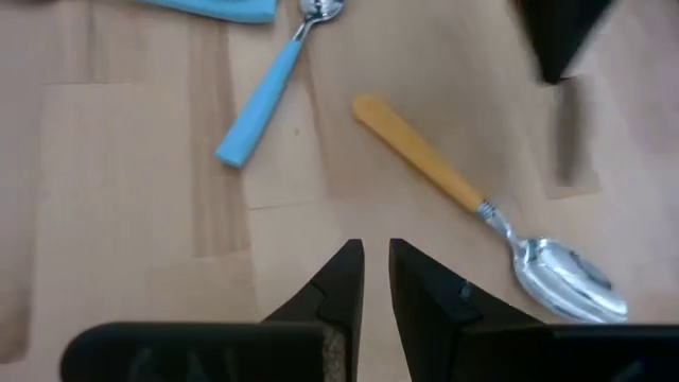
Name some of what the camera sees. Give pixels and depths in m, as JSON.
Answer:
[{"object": "orange-handled spoon", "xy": [479, 207], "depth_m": 0.198}]

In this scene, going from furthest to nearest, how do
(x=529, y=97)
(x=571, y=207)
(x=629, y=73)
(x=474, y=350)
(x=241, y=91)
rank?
(x=629, y=73), (x=529, y=97), (x=571, y=207), (x=241, y=91), (x=474, y=350)

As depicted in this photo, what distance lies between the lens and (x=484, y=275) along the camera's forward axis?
195 millimetres

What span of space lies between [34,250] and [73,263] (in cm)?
1.7

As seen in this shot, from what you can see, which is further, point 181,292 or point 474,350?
point 181,292

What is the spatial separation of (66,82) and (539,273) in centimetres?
27.3

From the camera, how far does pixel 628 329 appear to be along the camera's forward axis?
3.5cm

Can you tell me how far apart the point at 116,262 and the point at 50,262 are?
2.7 centimetres

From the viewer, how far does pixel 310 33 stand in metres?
0.219

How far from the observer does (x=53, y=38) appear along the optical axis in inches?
7.19

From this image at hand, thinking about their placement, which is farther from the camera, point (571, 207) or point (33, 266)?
point (571, 207)

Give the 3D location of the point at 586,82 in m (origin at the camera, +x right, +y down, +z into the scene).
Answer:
(0.186, -0.084, 0.260)

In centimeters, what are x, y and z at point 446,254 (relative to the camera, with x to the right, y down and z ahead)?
(5.9, 3.5, 19.4)

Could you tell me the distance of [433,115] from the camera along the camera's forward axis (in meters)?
0.220

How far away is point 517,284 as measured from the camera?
0.197m

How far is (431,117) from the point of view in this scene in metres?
0.219

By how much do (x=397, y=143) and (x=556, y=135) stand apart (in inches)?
4.88

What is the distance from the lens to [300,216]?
0.599 feet
